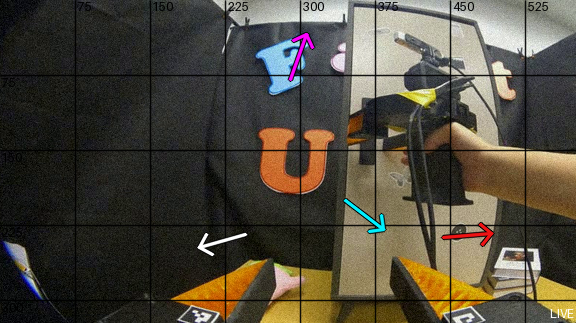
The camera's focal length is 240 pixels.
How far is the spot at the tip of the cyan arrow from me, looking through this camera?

About 412 millimeters.

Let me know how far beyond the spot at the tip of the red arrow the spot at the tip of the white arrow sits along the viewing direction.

About 582 millimeters.

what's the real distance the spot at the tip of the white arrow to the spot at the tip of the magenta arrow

About 1246 millimeters.

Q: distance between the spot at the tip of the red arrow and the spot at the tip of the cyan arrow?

About 255 millimeters.

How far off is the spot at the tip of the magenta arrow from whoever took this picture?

About 1026 millimeters.

